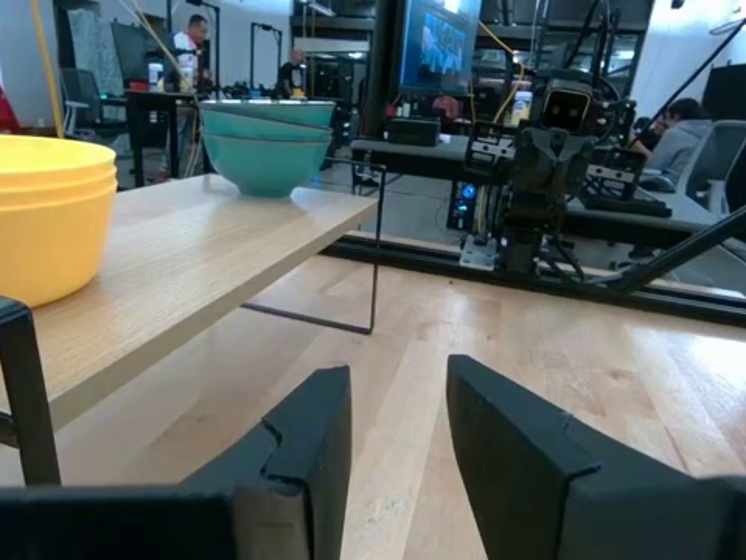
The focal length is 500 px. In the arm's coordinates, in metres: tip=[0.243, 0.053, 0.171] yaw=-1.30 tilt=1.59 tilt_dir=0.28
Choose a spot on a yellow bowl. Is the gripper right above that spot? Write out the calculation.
Yellow bowl: at (20, 251)
Spot straight below the gripper: below the picture
Gap right in the picture ≈ -0.142 m
Gap up in the picture ≈ 0.097 m
Picture right, in the arm's axes = (cos(yaw), sin(yaw)) = (cos(-1.30), sin(-1.30)) = (0.267, -0.964)
Picture up, in the arm's axes = (-sin(yaw), cos(yaw)) = (0.964, 0.267)
Move = gap right × picture right + gap up × picture up = -0.142 × (0.267, -0.964) + 0.097 × (0.964, 0.267) = (0.056, 0.163) m
Goal = tip + move = (0.243, 0.053) + (0.056, 0.163) = (0.299, 0.216) m
Length of the move = √(0.056² + 0.163²) = 0.172 m
Lined up (within 0.02 m)? 0.172 ≥ 0.02, so no
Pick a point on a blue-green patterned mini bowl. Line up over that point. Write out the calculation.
Blue-green patterned mini bowl: at (266, 165)
Spot straight below the gripper: below the picture
Gap right in the picture ≈ -0.084 m
Gap up in the picture ≈ 0.349 m
Picture right, in the arm's axes = (cos(yaw), sin(yaw)) = (cos(-1.30), sin(-1.30)) = (0.267, -0.964)
Picture up, in the arm's axes = (-sin(yaw), cos(yaw)) = (0.964, 0.267)
Move = gap right × picture right + gap up × picture up = -0.084 × (0.267, -0.964) + 0.349 × (0.964, 0.267) = (0.314, 0.174) m
Goal = tip + move = (0.243, 0.053) + (0.314, 0.174) = (0.557, 0.227) m
Length of the move = √(0.314² + 0.174²) = 0.359 m
Lined up before the move (within 0.02 m)? 0.359 ≥ 0.02, so no
